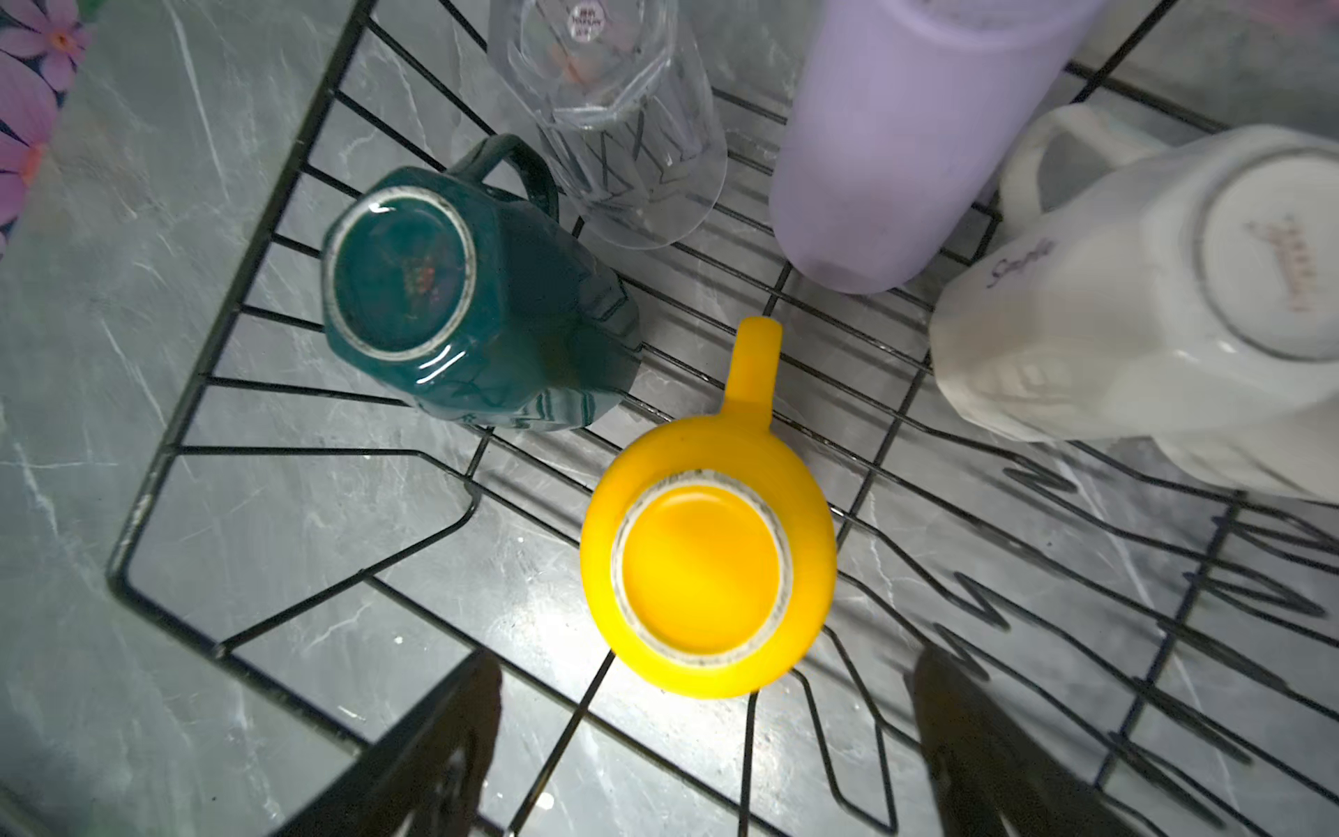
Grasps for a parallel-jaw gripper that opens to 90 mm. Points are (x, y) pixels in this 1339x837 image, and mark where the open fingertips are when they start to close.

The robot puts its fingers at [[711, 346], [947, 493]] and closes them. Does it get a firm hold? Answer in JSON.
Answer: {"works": false, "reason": "off_balance"}

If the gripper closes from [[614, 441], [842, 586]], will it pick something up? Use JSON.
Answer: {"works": true}

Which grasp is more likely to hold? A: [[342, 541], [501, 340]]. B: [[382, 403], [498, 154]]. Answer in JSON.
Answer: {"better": "B", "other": "finger_hits_object"}

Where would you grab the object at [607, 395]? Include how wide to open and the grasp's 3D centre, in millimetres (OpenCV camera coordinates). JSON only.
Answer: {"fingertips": [[409, 423], [585, 209]], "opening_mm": 90, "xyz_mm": [-65, -28, 156]}

